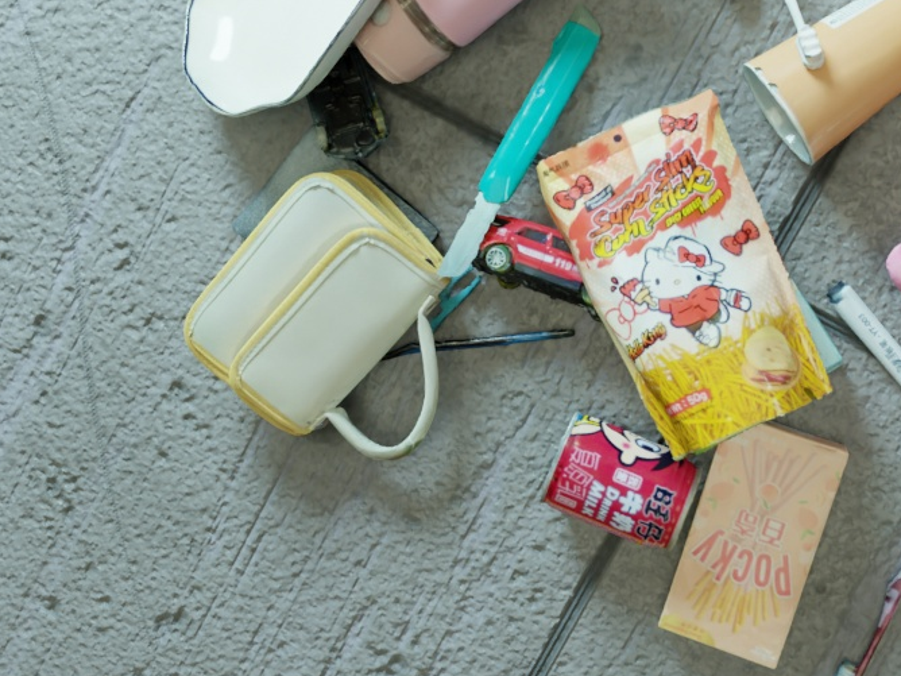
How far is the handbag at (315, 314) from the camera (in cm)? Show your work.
Endpoints: (232, 254), (432, 423)
Physical span ≈ 17.7 cm
Span in pixels = sqrt((432 - 232)^2 + (423 - 254)^2) = 262 px
Focal length ≈ 1240 px
Depth = focal length * physical span / span in pixels = 1240 * 17.7 / 262 = 83.8 cm
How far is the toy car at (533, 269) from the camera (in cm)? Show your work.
Endpoints: (473, 261), (586, 294)
Physical span ≈ 7.9 cm
Span in pixels = sqrt((586 - 473)^2 + (294 - 261)^2) = 118 px
Depth = focal length * physical span / span in pixels = 1240 * 7.9 / 118 = 83.0 cm
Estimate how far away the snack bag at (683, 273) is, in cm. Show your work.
Endpoints: (619, 125), (753, 426)
Physical span ≈ 20.4 cm
Span in pixels = sqrt((753 - 619)^2 + (426 - 125)^2) = 329 px
Depth = focal length * physical span / span in pixels = 1240 * 20.4 / 329 = 76.9 cm
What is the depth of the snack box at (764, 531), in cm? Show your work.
Endpoints: (789, 428), (715, 648)
Physical span ≈ 15.6 cm
Span in pixels = sqrt((789 - 715)^2 + (648 - 428)^2) = 232 px
Depth = focal length * physical span / span in pixels = 1240 * 15.6 / 232 = 83.4 cm
